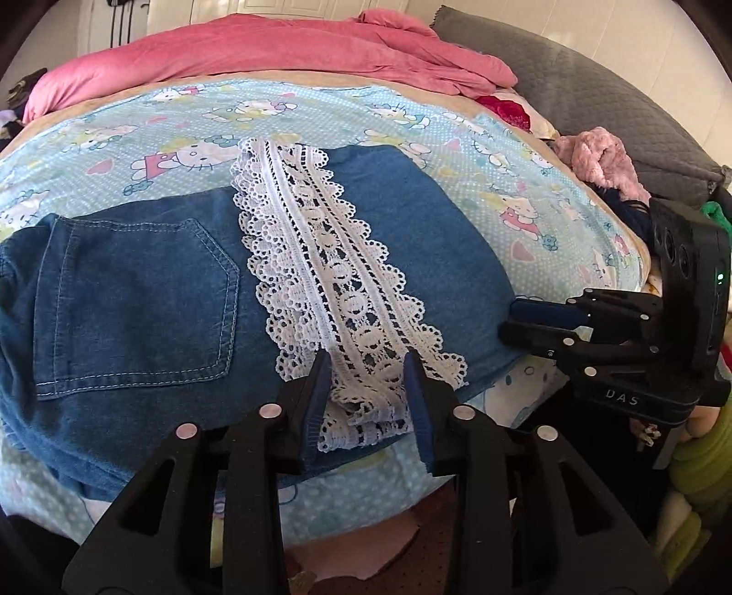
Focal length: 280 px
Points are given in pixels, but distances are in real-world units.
Estimate the distance that separates the spot at pixel x=219, y=357 and the spot at pixel x=506, y=232.
=> around 257 mm
Roughly how far is the spot at pixel x=258, y=396 from the spot at pixel x=404, y=285 in the actual scene?
=> around 95 mm
Would you say the spot at pixel x=339, y=444 or the spot at pixel x=445, y=76 is farther from the camera?
=> the spot at pixel x=445, y=76
Roughly how far is the spot at pixel x=286, y=373 from the spot at pixel x=339, y=444 in the actual scene?
=> around 39 mm
What's the camera's distance to the spot at pixel x=258, y=396?
=> around 108 mm
Estimate how far from the lens the spot at pixel x=286, y=373 is.
=> around 116 mm
Distance of the spot at pixel x=404, y=285 from the lens?
=> around 155 mm
From where this photo was taken, how far away is the spot at pixel x=219, y=357?
=> around 111 mm
